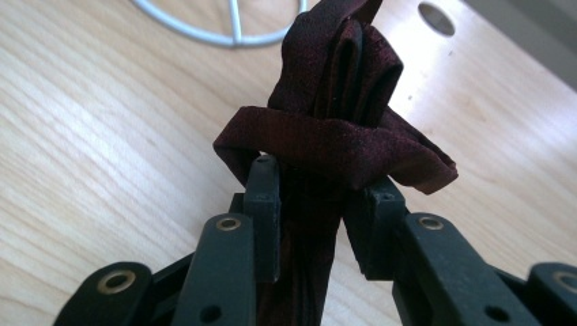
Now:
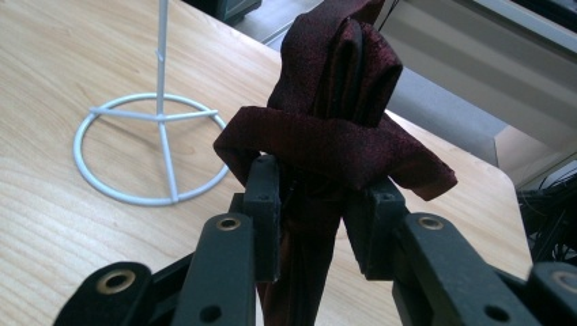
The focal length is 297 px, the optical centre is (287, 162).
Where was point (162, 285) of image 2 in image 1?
on the gripper
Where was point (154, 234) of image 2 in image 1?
[211, 75]
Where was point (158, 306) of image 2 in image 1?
on the gripper
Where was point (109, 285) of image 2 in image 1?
on the gripper
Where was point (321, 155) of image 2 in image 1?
on the gripper
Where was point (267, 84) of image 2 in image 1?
out of view
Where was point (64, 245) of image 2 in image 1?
[99, 62]
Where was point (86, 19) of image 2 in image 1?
out of view
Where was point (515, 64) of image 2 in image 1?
out of view
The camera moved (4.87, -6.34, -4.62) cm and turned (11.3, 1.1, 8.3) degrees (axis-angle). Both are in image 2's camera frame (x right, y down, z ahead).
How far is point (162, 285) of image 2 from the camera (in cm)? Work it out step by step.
Same point in image 1: it moves with the camera, so can't triangulate
Estimated depth ~ 6.4 cm
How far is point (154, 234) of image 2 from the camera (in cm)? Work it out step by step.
Same point in image 1: (211, 75)
Lens distortion: small
Without the rotation = (211, 75) rotated by (-11.3, -1.1, -8.3) degrees = (200, 147)
Disparity in y = 147 - 234 = -87 px
Pixels from centre = 147 - 162 = -15 px
Depth = (focal length * move down - pixels from centre * move ahead) / disparity = (297 * (-6.34) - (-15) * (-4.62)) / (-87) = (-1882.98 - 69.3) / (-87) = -1952.28 / (-87) = 22.4 cm
